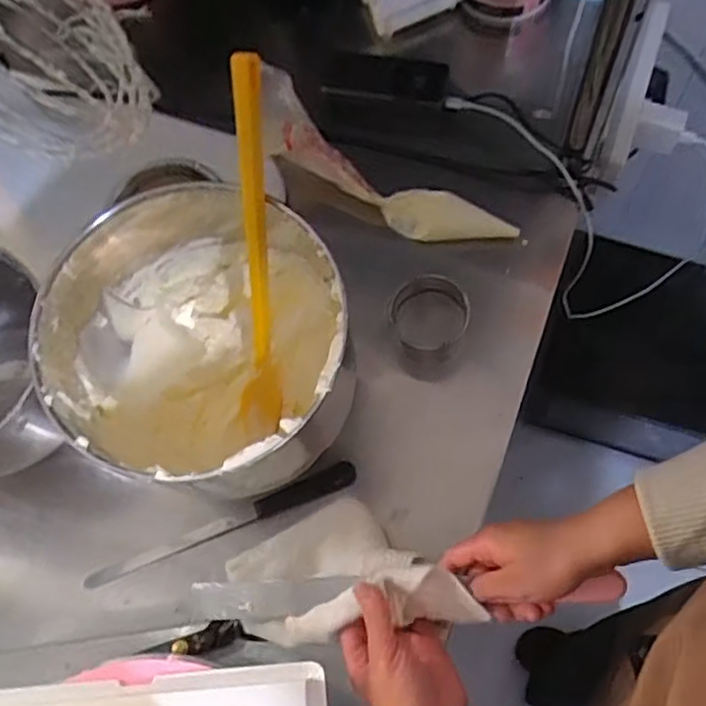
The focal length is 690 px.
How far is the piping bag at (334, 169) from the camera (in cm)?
72.3
